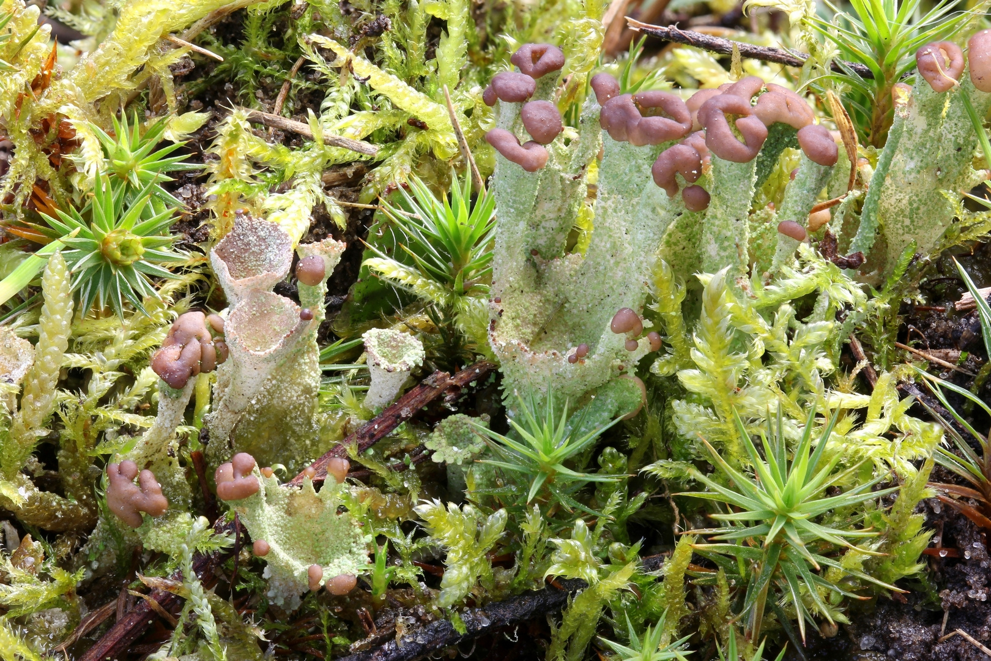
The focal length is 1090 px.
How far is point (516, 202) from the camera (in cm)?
8.1
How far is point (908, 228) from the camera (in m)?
0.089
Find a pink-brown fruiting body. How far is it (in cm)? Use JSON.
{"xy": [648, 124], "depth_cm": 7.4}
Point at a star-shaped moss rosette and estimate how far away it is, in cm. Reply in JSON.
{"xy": [115, 246], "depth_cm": 9.0}
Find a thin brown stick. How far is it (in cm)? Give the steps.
Position in the image: (739, 46)
Endpoints: (626, 22), (872, 75)
Size in pixels = sqrt((872 - 626)^2 + (75 - 22)^2) = 252 px
Physical size: about 2.4 cm
Distance from the camera = focal length * physical size / size in pixels = 1090 * 2.4 / 252 = 10.4 cm
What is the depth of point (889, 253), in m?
0.091
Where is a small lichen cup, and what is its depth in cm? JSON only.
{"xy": [389, 363], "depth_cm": 8.1}
